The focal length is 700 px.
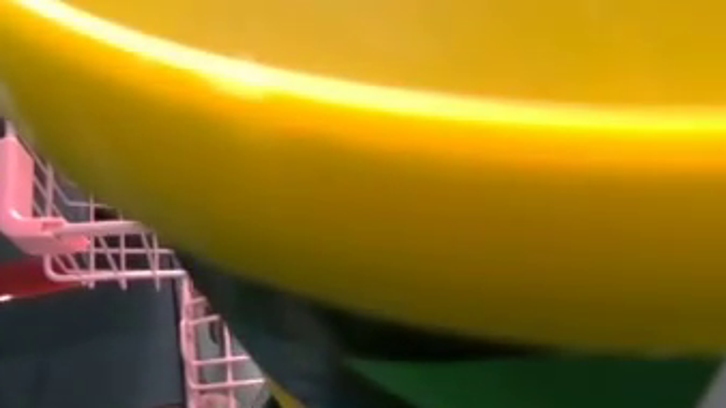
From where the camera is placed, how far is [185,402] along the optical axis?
1.024 metres

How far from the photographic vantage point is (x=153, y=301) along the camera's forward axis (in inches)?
42.53

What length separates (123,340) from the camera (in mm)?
1063

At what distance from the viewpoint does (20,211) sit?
0.484 m

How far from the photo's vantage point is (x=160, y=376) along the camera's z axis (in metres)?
1.041
